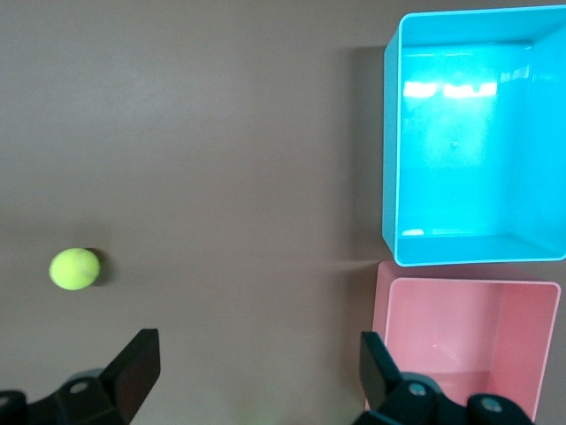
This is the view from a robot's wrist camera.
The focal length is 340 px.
what is distance of point (x=370, y=153) to the camera
Give it in inches. 21.7in
Say the depth of point (x=489, y=34). Give it in inches. 19.0in
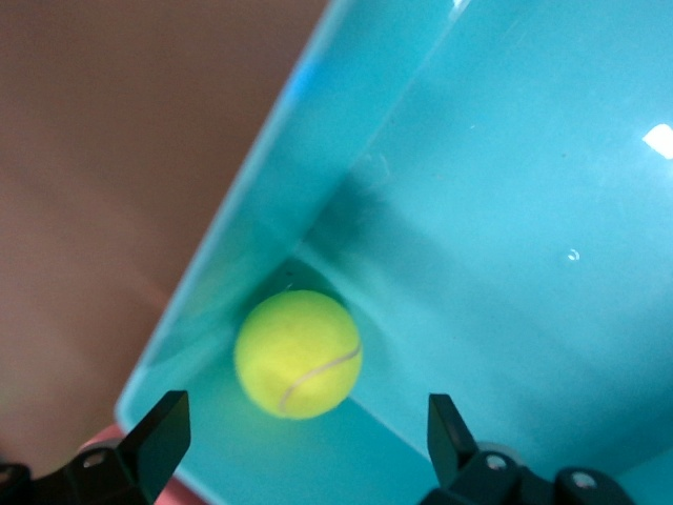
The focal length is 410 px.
what is distance of point (x=204, y=320) to the camera
Give it in inches. 8.3in
Say the depth of point (x=288, y=265). Give it in inches. 10.5in
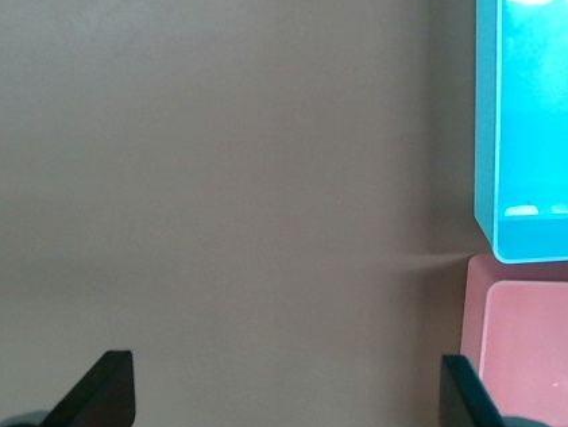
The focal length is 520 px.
what is distance of point (x=224, y=15) to the camera
Give it in inches. 20.9in
Say the depth of point (x=239, y=234). Give it in inches. 23.4in
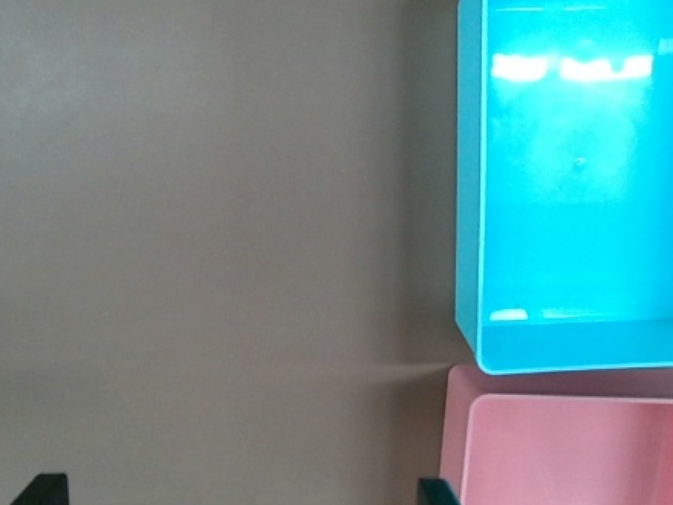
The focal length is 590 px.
what is distance of point (x=347, y=452) to the camera
Give it in inches. 23.8in
Say the depth of point (x=144, y=311). Give it in inches. 22.1in
